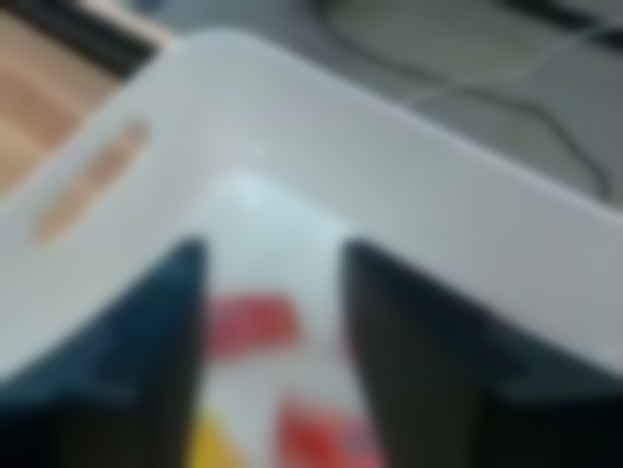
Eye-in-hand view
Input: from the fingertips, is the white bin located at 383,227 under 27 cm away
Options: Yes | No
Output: Yes
